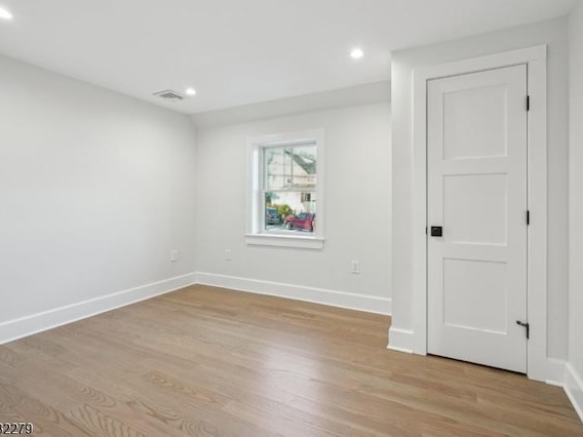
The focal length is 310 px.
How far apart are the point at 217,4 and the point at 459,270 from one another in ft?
8.24

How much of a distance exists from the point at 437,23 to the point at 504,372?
251 centimetres

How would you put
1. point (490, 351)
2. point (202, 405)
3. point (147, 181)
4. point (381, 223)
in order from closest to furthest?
point (202, 405) < point (490, 351) < point (381, 223) < point (147, 181)

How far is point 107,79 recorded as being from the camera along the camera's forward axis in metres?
3.28

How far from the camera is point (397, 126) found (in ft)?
8.20

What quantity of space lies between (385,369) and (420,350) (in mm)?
413

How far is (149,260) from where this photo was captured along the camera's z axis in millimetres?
4077

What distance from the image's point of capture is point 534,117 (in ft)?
6.73

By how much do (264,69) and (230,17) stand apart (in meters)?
0.82

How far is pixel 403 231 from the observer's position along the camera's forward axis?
8.21 ft

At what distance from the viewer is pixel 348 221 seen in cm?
359

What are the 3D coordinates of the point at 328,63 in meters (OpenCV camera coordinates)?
(0.34, -1.41, 2.78)

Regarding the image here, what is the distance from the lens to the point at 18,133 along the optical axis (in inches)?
113

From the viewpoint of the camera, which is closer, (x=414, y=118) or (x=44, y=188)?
(x=414, y=118)

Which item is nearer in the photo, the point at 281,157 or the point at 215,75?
the point at 215,75

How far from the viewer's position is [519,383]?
78.9 inches

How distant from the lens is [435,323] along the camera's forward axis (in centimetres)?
239

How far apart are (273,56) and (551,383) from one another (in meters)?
3.22

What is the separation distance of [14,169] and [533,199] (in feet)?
13.8

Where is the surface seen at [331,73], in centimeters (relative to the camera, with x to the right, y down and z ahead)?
(39, -141, 300)

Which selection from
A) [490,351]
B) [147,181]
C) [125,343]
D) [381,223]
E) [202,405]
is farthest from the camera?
[147,181]

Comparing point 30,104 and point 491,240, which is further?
point 30,104

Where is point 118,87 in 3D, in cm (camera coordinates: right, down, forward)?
(-190, -144, 351)
